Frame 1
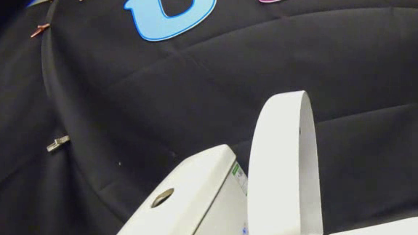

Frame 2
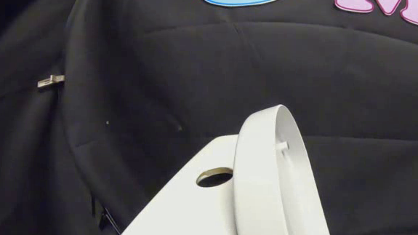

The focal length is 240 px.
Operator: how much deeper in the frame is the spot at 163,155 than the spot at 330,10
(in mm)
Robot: Approx. 245mm.
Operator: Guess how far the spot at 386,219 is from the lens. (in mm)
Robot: Approx. 688mm.
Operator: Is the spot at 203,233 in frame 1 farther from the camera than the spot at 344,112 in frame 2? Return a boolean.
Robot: False
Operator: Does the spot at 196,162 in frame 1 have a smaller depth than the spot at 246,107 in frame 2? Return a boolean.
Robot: True
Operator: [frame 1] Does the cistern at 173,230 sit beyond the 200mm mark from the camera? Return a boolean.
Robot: True
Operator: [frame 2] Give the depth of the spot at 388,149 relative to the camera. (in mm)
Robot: Approx. 643mm.
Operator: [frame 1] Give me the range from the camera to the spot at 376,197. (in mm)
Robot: Approx. 691mm.
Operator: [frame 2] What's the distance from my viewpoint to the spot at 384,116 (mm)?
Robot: Approx. 630mm.
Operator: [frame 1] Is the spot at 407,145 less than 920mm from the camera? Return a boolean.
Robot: True
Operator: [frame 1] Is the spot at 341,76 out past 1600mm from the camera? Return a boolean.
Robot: False
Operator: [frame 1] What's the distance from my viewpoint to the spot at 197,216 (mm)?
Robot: Approx. 329mm.
